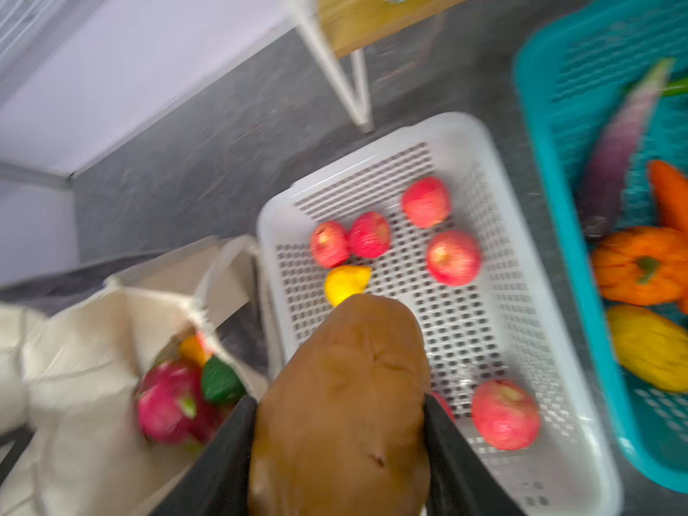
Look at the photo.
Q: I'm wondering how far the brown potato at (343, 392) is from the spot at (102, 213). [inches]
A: 31.8 inches
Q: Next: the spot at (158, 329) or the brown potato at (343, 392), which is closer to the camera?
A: the brown potato at (343, 392)
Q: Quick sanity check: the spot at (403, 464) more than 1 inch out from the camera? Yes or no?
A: yes
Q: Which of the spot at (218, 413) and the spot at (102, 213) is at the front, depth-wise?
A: the spot at (218, 413)
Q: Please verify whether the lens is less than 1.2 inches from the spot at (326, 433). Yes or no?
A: no
